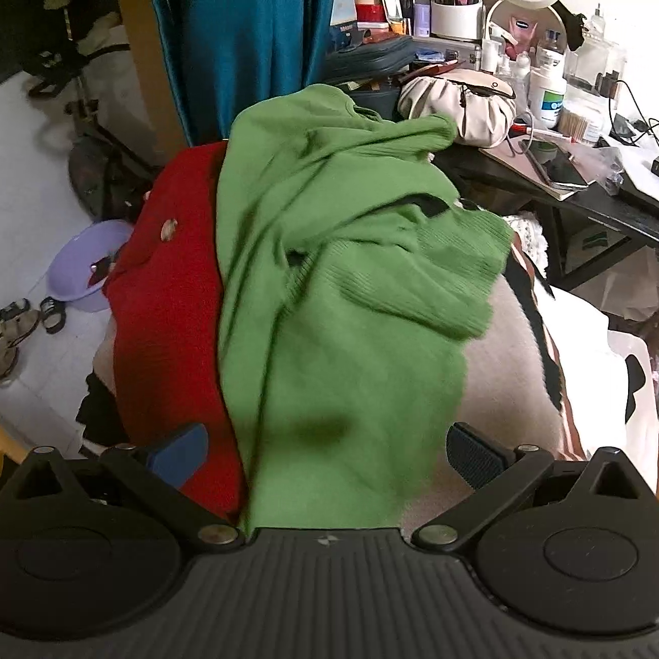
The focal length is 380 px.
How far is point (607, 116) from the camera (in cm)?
60.3
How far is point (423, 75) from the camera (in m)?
0.59
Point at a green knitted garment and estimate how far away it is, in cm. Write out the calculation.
Pixel: (353, 305)
Endpoints: (222, 309), (489, 305)
Apparent size = √((489 - 222)² + (309 - 305)²) = 267 px
Real size ≈ 17.3 cm
Depth = focal length · real size / apparent size = 380 · 17.3 / 267 = 24.6 cm
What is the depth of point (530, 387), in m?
0.23
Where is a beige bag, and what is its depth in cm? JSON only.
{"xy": [476, 99], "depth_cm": 52.2}
